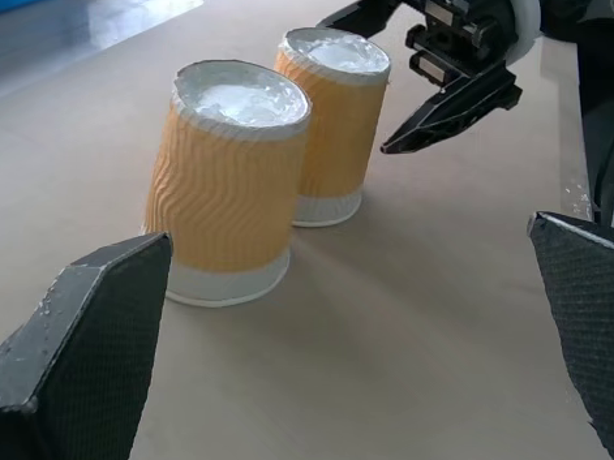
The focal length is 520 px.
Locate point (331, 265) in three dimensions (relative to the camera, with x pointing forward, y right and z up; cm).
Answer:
(26.1, 1.2, -1.8)

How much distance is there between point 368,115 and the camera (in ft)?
0.82

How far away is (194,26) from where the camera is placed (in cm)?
42.4

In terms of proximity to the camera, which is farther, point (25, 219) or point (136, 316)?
point (25, 219)

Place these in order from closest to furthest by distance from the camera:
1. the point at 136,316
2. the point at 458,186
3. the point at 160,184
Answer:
the point at 136,316 < the point at 160,184 < the point at 458,186

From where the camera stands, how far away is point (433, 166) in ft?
1.14

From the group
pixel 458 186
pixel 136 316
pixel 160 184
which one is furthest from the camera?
pixel 458 186

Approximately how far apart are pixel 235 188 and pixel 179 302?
6.0cm

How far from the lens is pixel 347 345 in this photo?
22.6 cm

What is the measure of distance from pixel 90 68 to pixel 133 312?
1.023 ft

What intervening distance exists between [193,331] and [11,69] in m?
0.23

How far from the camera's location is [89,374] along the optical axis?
6.7cm

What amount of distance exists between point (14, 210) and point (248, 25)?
0.949 feet

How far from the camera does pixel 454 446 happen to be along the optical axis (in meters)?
0.20

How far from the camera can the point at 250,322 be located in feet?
0.73

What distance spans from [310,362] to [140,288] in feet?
0.46

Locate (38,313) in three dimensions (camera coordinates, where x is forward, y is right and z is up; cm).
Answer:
(6.7, -3.5, -1.1)

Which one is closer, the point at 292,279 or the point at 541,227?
the point at 541,227

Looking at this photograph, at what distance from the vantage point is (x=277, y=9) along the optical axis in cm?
49.4

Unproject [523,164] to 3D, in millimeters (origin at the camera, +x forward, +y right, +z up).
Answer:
(385, 162, 49)

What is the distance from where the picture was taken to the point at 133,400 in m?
0.08

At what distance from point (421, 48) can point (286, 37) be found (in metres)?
0.09

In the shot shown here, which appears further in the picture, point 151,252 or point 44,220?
point 44,220
